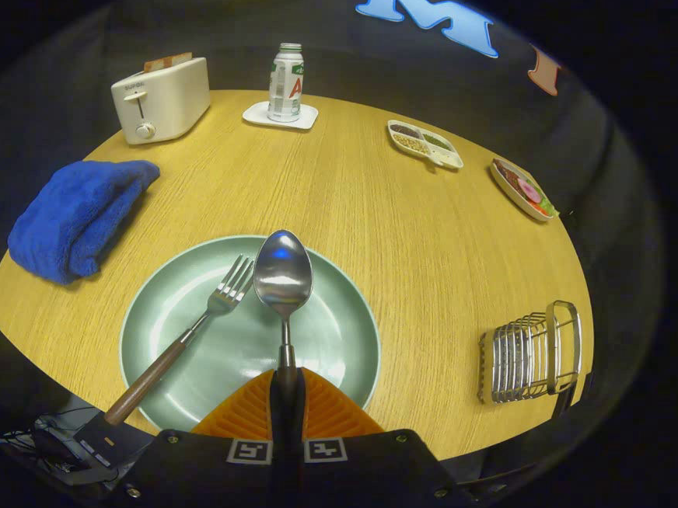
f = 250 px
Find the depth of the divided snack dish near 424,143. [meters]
It's 0.426m away.

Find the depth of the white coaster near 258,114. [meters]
It's 0.368m away.

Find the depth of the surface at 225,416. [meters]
It's 0.076m away.

